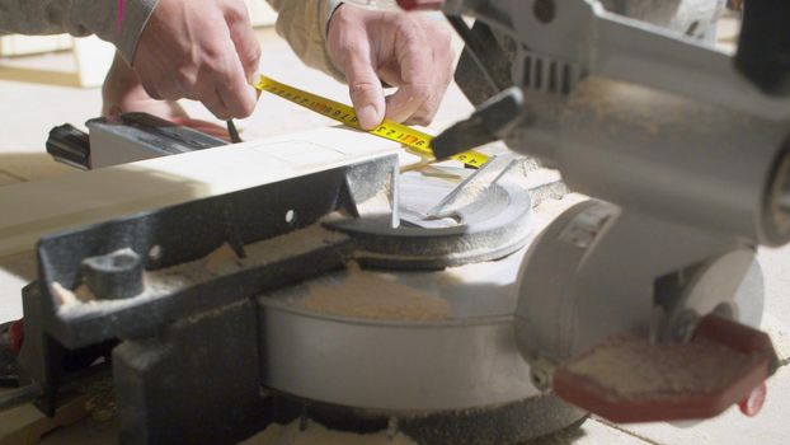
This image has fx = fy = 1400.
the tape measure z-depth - 110.3 cm
